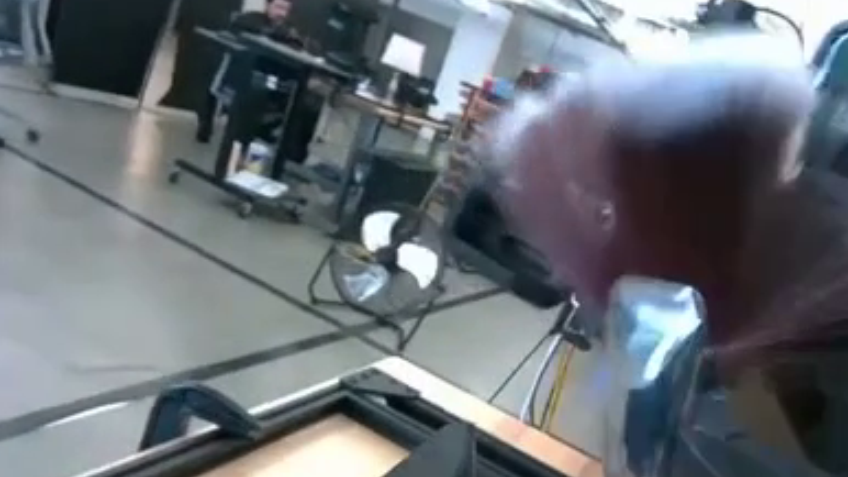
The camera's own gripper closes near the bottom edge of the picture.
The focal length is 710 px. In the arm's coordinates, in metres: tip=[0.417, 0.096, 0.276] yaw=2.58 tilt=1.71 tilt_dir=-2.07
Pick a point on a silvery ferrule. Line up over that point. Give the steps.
Silvery ferrule: at (646, 372)
Going straight down, the gripper lands: below the image
Gap right in the image ≈ 0.000 m
Gap up in the image ≈ -0.008 m, after correcting for the viewing angle (in raw pixels, the point is above the landing spot)
Image right, in the arm's axes = (cos(yaw), sin(yaw)) = (cos(2.58), sin(2.58)) = (-0.846, 0.533)
Image up, in the arm's axes = (-sin(yaw), cos(yaw)) = (-0.533, -0.846)
Move = gap right · image right + gap up · image up = 0.000 · (-0.846, 0.533) + (-0.008) · (-0.533, -0.846) = (0.004, 0.007) m
New position = tip + move = (0.417, 0.096) + (0.004, 0.007) = (0.421, 0.103) m
Distance to move = √(0.004² + 0.007²) = 0.008 m
Lined up already (within 0.02 m)? 0.008 < 0.02, so yes
